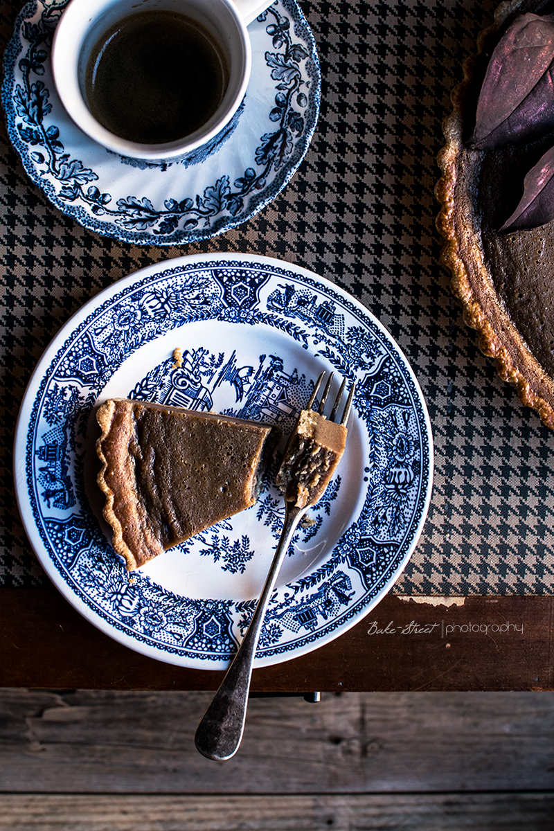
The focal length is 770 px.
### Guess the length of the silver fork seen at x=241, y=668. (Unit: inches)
7.0 inches

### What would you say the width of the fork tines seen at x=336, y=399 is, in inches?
0.8 inches

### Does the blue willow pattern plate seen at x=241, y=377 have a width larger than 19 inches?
no

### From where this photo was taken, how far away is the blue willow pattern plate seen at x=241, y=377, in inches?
14.1 inches

